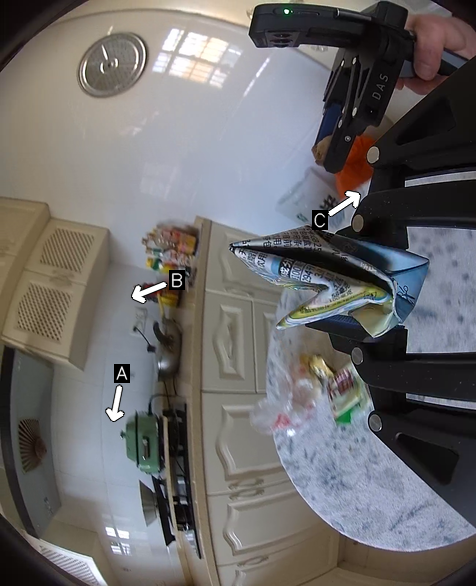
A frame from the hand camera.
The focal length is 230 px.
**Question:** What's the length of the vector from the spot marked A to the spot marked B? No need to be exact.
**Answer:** around 76 centimetres

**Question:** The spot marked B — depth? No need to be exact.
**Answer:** around 130 centimetres

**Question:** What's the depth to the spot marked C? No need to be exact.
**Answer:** around 33 centimetres

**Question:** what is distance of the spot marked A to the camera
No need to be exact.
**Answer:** around 92 centimetres

